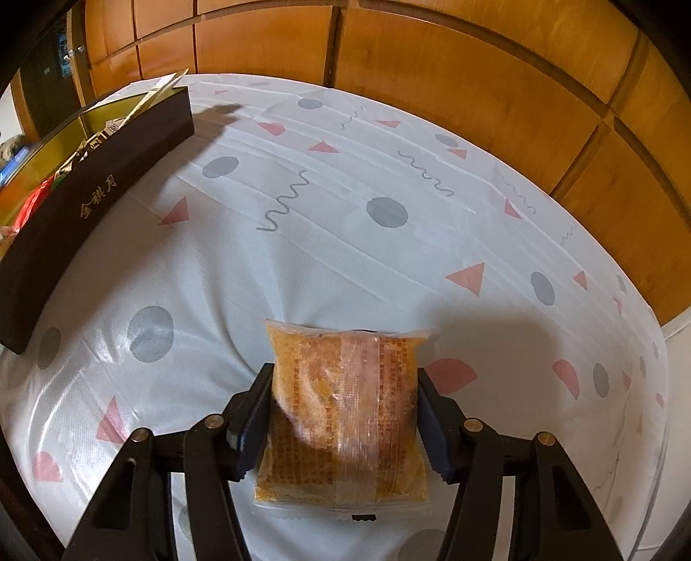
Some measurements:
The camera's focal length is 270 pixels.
Q1. dist the spot at pixel (x=275, y=259) to the orange pastry packet near (x=343, y=414), in inches? A rough figure will do. Number only.
A1. 4

Q2. Distance of the orange pastry packet near (x=343, y=414) from the lens, in inches? A rough figure will do. Number only.
A2. 4

Q3. Distance between the spot at pixel (x=302, y=80) and the spot at pixel (x=505, y=501) please
Give it in inches. A rough figure will do. Number only.
A3. 22

Q4. which is nearer, the spot at pixel (x=502, y=252) or the spot at pixel (x=505, y=501)
A4. spot at pixel (x=505, y=501)

Q5. From the camera's point of view, which is nearer: the spot at pixel (x=249, y=143) or the spot at pixel (x=442, y=472)?
A5. spot at pixel (x=442, y=472)

Q6. Camera distance of the spot at pixel (x=302, y=80), in inches? A rough figure will do. Number only.
A6. 13

Q7. how far apart the spot at pixel (x=502, y=252) and the spot at pixel (x=442, y=472)
Give it in inches. A rough figure will do. Number only.
A7. 7

Q8. Of the two, the spot at pixel (x=199, y=153) and the spot at pixel (x=275, y=259), which is closest to the camera?
A8. spot at pixel (x=275, y=259)

